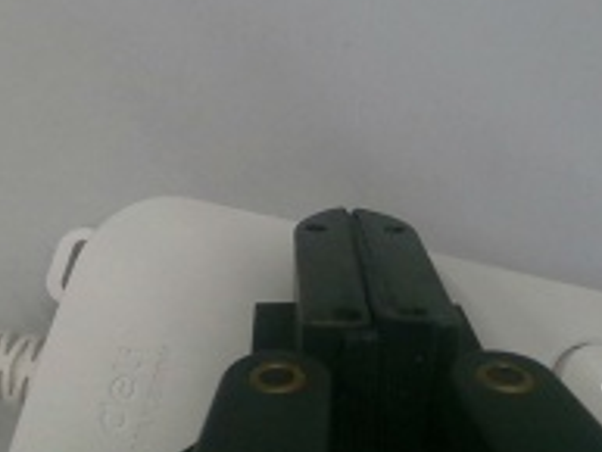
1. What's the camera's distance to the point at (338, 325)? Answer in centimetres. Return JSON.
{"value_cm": 7.4}
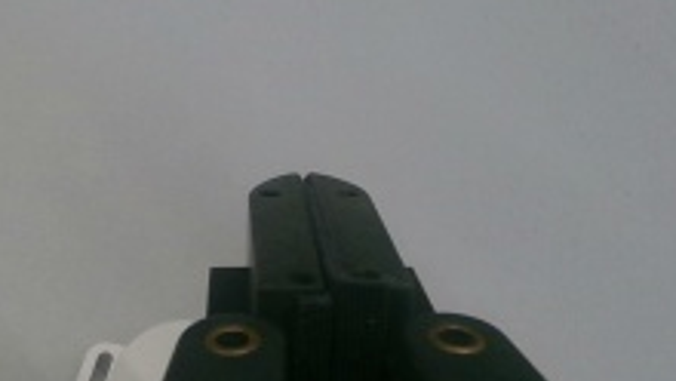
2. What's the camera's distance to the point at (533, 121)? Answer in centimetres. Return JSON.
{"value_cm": 26.1}
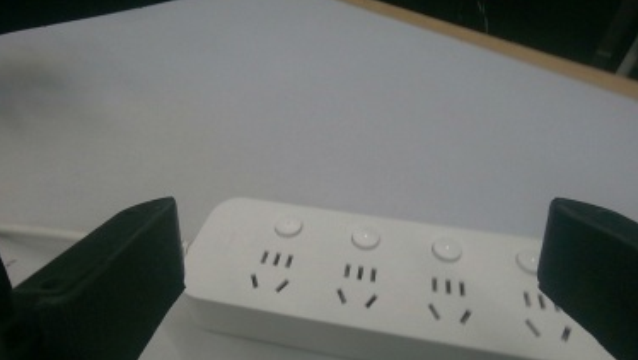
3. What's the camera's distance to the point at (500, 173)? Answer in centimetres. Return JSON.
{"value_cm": 28.9}
